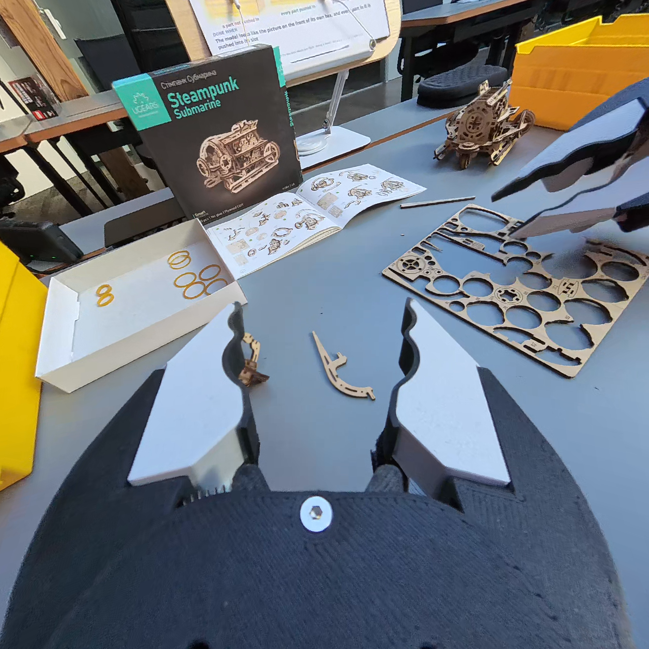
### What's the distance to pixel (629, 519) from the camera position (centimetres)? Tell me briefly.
The distance from the camera to pixel (629, 519) is 14.7 cm.

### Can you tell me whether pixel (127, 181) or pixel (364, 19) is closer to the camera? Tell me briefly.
Between pixel (127, 181) and pixel (364, 19), the one that comes first in depth is pixel (364, 19).

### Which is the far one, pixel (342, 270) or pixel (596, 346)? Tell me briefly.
Comparing how far pixel (342, 270) and pixel (596, 346) are from the camera, the farther is pixel (342, 270).

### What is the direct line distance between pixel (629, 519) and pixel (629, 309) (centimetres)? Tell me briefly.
Pixel (629, 519) and pixel (629, 309) sit about 16.7 cm from each other.

